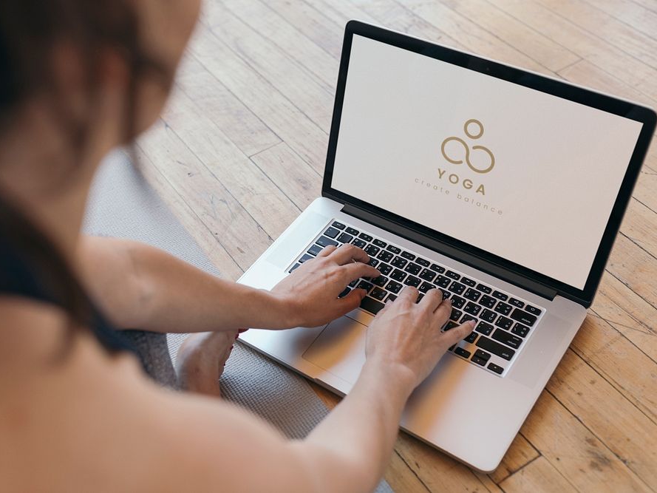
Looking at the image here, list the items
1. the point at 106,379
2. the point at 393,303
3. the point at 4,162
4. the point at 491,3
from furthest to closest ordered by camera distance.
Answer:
the point at 491,3
the point at 393,303
the point at 106,379
the point at 4,162

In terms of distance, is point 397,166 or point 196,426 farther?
point 397,166

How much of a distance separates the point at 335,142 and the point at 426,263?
24 cm

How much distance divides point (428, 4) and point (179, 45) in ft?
4.84

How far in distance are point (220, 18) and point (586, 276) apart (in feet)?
3.89

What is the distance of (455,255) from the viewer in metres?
1.07

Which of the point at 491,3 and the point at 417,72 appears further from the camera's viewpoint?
the point at 491,3

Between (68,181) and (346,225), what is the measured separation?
0.75 metres

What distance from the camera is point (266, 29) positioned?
1.73 m

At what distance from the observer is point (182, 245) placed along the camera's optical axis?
1.18 m

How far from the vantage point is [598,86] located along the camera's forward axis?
151 centimetres

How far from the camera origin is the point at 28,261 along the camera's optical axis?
450 mm

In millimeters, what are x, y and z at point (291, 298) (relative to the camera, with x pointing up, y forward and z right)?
(-71, 977, -51)

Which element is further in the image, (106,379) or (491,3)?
(491,3)

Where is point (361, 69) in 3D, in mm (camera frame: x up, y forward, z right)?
(257, 1038, 48)

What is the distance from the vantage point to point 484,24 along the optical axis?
5.66 feet

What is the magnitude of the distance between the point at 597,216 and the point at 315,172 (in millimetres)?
548

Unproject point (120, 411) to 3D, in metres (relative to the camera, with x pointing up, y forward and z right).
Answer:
(-0.10, 0.44, -0.13)

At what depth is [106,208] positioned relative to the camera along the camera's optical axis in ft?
4.19

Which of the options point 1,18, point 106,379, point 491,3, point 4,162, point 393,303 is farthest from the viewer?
point 491,3

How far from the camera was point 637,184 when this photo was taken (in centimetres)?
125

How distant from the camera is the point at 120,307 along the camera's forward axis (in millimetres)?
792

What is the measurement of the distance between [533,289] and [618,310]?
5.3 inches
